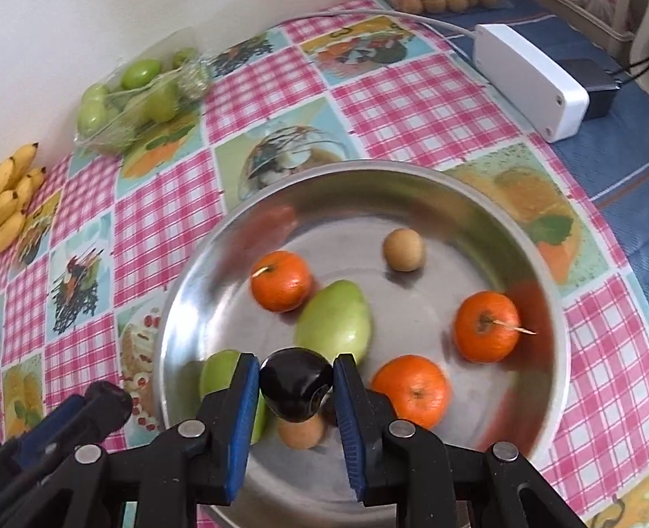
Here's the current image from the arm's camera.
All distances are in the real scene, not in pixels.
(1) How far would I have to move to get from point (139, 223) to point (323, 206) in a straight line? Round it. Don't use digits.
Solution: nineteen centimetres
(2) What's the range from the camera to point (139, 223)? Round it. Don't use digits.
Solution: twenty-nine centimetres
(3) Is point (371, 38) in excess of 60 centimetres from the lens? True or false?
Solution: false
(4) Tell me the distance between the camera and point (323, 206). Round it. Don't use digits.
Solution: twenty-three centimetres
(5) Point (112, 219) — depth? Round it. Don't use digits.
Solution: thirty-one centimetres
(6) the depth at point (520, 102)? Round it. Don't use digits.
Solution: twenty-three centimetres
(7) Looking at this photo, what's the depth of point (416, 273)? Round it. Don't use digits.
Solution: twenty-one centimetres
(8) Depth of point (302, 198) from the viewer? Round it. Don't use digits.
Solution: twenty-two centimetres
